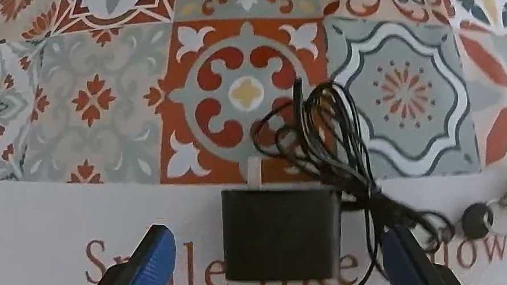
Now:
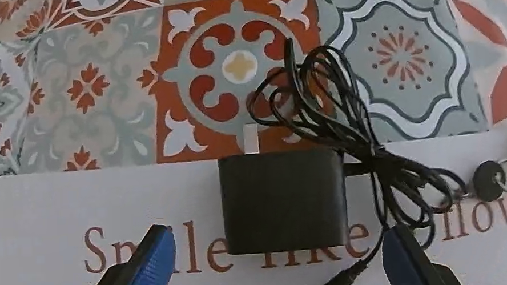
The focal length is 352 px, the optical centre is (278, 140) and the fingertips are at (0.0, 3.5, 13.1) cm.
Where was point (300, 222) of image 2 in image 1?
[294, 252]
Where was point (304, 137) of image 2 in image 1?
[305, 171]
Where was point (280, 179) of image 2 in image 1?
[279, 212]
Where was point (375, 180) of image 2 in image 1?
[369, 217]
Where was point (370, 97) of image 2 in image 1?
[371, 133]
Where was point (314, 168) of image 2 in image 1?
[312, 205]
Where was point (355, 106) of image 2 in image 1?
[356, 145]
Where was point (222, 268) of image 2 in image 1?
out of view
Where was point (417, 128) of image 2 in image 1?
[413, 166]
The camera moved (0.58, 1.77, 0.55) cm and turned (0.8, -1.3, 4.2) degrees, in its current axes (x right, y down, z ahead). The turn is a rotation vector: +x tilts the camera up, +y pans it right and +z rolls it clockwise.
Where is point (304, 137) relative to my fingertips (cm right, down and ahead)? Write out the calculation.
In image 1: (305, 171)
Lens distortion: small
Corrected for the turn = (305, 171) rotated by (-0.8, 1.3, -4.2) degrees = (315, 174)
Disparity in y = 174 - 137 = 37 px
Pixels from centre = 174 - 140 = 34 px
Depth = (focal length * move down - pixels from centre * move ahead) / disparity = (352 * 1.77 - 34 * 0.55) / 37 = (623.04 - 18.7) / 37 = 604.34 / 37 = 16.3 cm
Right of the camera = (x - centre x) * depth / focal length = (304 - 278) * 16.3 / 352 = 1.2 cm
Down from the camera = (y - centre y) * depth / focal length = (137 - 140) * 16.3 / 352 = -0.1 cm
From the fingertips = (right, down, depth) - fingertips = (1.2, -0.1, 16.3) - (0.0, 3.5, 13.1) = (1.2, -3.6, 3.2) cm
Would closing now pinch that exact spot? no
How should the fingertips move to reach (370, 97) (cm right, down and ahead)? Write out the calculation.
In image 1: (371, 133)
Lens distortion: small
Corrected for the turn = (371, 133) rotated by (-0.8, 1.3, -4.2) degrees = (379, 131)
Disparity in y = 131 - 97 = 34 px
Pixels from centre = 131 - 140 = -9 px
Depth = (focal length * move down - pixels from centre * move ahead) / disparity = (352 * 1.77 - (-9) * 0.55) / 34 = (623.04 - (-4.95)) / 34 = 627.99 / 34 = 18.5 cm
Right of the camera ≈ 5.0 cm
Down from the camera ≈ -2.3 cm
From the fingertips = (right, down, depth) - fingertips = (5.0, -2.3, 18.5) - (0.0, 3.5, 13.1) = (5.0, -5.8, 5.4) cm
Would closing now pinch that exact spot? no
